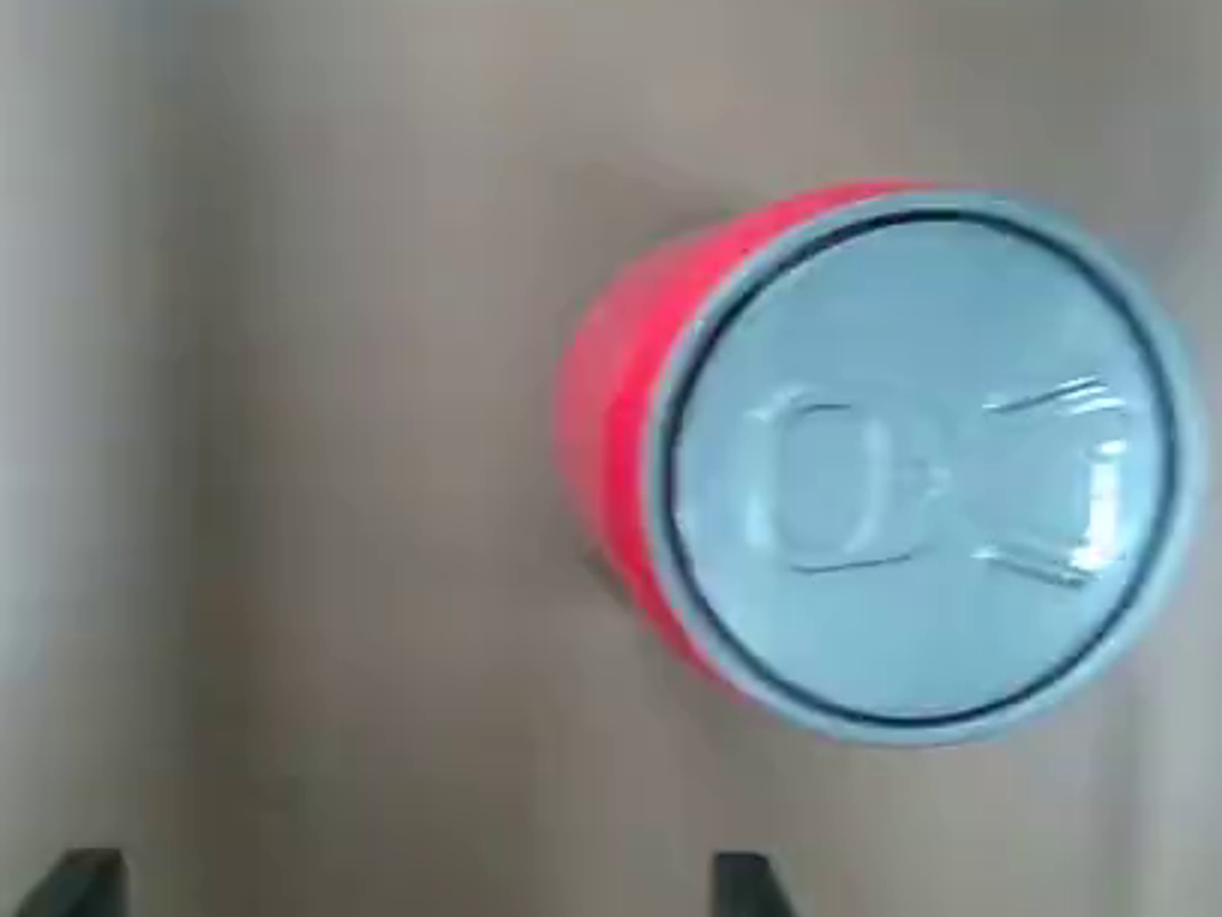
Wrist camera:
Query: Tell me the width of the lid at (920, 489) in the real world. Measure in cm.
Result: 16.7 cm wide.
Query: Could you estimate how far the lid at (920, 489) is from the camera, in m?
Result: It's roughly 0.344 m from the lens.
